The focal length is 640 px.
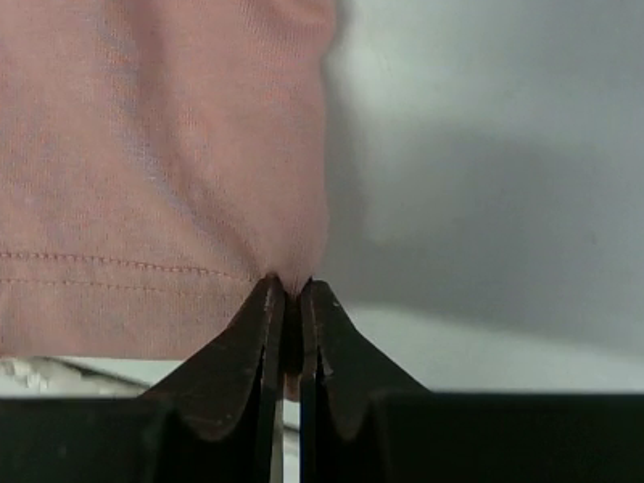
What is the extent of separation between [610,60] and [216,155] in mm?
85

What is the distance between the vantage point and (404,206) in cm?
15.4

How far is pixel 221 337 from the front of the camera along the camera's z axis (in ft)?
0.34

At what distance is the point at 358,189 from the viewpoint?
153mm

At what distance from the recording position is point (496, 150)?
0.14 metres

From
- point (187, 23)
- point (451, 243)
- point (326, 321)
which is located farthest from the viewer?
point (451, 243)

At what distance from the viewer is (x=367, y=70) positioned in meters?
0.14

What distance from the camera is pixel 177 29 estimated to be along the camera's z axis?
13.3 centimetres

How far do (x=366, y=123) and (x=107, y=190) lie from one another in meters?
0.06

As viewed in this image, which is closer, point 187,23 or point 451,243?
point 187,23

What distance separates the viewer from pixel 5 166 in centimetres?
14.4

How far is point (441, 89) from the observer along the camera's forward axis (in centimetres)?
13.7

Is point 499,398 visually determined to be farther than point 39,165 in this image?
No

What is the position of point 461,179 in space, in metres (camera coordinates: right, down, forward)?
(0.032, -0.014, 0.148)

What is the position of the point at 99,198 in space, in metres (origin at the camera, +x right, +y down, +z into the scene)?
(-0.052, -0.010, 0.145)

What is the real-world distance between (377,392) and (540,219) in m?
0.09

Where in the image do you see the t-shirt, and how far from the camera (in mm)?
(57, 63), 134 mm

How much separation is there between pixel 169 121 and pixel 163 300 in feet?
0.14
